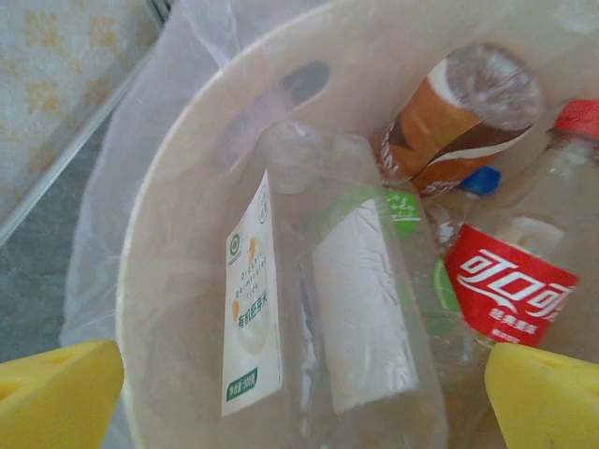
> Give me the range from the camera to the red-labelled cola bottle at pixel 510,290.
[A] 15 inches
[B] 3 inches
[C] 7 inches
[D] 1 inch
C
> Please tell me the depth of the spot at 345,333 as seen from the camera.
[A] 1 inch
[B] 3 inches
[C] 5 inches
C
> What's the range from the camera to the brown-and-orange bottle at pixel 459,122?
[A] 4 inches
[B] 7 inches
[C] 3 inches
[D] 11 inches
B
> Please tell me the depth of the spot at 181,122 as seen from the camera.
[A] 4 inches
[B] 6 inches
B
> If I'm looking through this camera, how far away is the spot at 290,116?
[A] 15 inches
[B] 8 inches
B
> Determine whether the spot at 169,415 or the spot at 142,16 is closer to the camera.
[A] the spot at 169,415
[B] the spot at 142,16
A
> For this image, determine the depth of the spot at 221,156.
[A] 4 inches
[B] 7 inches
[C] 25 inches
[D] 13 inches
B
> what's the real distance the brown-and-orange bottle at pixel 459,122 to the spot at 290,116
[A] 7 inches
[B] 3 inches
B
